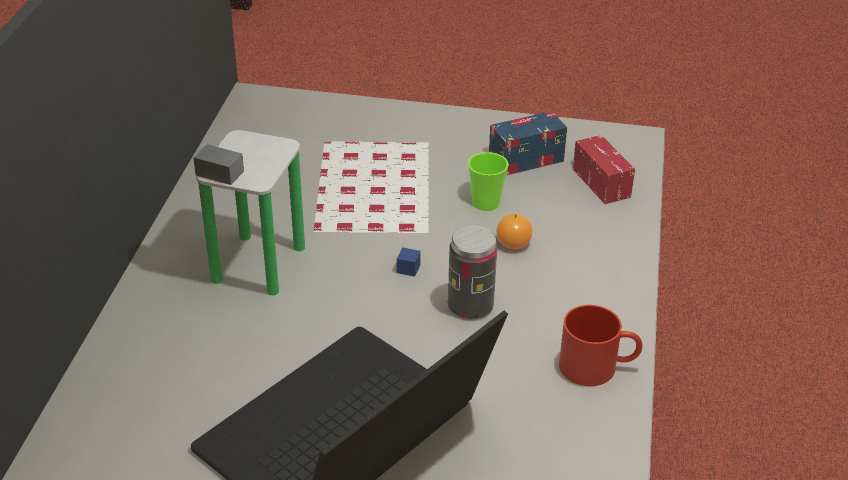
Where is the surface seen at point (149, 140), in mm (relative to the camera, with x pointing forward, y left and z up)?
(2139, 490, 178)

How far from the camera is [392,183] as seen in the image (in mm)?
2314

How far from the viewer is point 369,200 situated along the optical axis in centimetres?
227.0

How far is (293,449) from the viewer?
69.50 inches

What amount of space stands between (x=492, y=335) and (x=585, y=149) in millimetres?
696

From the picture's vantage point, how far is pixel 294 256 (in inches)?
84.12

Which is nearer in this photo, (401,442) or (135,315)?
(401,442)

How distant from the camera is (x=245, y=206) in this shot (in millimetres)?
2126

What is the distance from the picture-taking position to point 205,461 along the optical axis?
69.14 inches

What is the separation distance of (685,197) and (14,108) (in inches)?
83.67

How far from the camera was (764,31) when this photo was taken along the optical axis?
407.9cm

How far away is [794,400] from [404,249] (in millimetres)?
1127

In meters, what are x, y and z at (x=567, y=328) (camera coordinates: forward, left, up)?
(1.909, -0.229, -0.141)

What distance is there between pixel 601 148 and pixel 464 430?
724 mm

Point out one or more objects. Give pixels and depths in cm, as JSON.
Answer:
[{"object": "box", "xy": [529, 141], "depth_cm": 231.0}, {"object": "laptop", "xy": [340, 400], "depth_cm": 184.4}]

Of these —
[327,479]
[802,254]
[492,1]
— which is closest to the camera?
[327,479]

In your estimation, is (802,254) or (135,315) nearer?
(135,315)

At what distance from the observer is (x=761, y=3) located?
13.909ft
